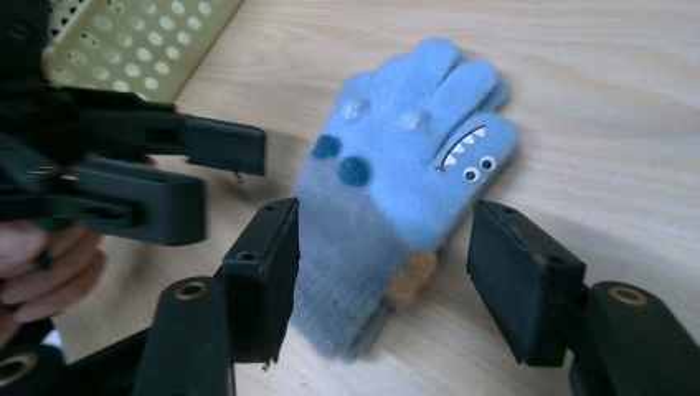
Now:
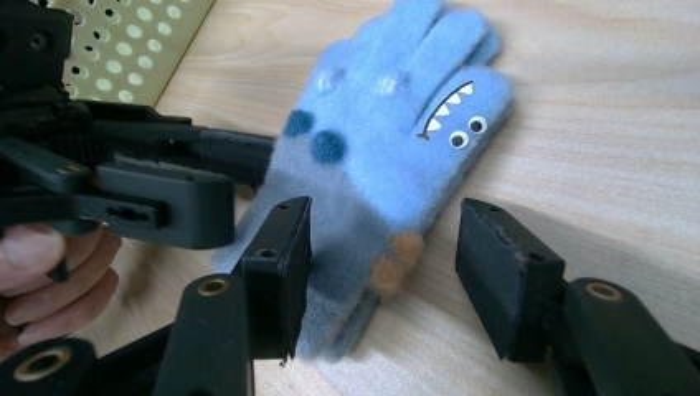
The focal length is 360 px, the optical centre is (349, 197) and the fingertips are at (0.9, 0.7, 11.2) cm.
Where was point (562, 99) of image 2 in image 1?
[558, 147]
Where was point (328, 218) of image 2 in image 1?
[350, 233]
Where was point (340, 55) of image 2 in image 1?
[365, 87]
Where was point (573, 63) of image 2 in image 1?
[569, 117]
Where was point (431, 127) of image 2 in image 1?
[448, 162]
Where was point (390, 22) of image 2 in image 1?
[413, 63]
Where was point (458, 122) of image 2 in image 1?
[471, 160]
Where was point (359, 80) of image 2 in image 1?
[383, 112]
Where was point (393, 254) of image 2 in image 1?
[410, 269]
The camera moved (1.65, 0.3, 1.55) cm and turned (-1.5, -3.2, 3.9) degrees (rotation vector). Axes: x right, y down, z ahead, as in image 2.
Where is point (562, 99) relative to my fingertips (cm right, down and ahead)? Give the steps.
Same point in image 1: (558, 147)
Lens distortion: small
With the camera's turn undone = (558, 147) rotated by (1.5, 3.2, -3.9) degrees = (582, 120)
Parallax in y = 120 - 99 = 21 px
Pixels from centre = 120 - 197 = -77 px
Depth = (focal length * move down - pixels from centre * move ahead) / parallax = (360 * 0.3 - (-77) * 1.55) / 21 = (108 - (-119.35)) / 21 = 227.35 / 21 = 10.8 cm
Right of the camera = (x - centre x) * depth / focal length = (562 - 349) * 10.8 / 360 = 6.4 cm
Down from the camera = (y - centre y) * depth / focal length = (99 - 197) * 10.8 / 360 = -2.9 cm
From the fingertips = (right, down, depth) - fingertips = (6.4, -2.9, 10.8) - (0.9, 0.7, 11.2) = (5.5, -3.6, -0.4) cm
Is that point where the fingertips would close? no
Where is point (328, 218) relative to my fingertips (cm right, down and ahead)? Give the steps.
Same point in image 1: (350, 233)
Lens distortion: small
With the camera's turn undone = (350, 233) rotated by (1.5, 3.2, -3.9) degrees = (372, 223)
Parallax in x = 372 - 328 = 44 px
Pixels from centre = 372 - 349 = 23 px
Depth = (focal length * move right - pixels from centre * move ahead) / parallax = (360 * 1.65 - 23 * 1.55) / 44 = (594 - 35.65) / 44 = 558.35 / 44 = 12.7 cm
Right of the camera = (x - centre x) * depth / focal length = (328 - 349) * 12.7 / 360 = -0.7 cm
Down from the camera = (y - centre y) * depth / focal length = (218 - 197) * 12.7 / 360 = 0.7 cm
From the fingertips = (right, down, depth) - fingertips = (-0.7, 0.7, 12.7) - (0.9, 0.7, 11.2) = (-1.6, 0.0, 1.5) cm
Is that point where the fingertips would close? maybe
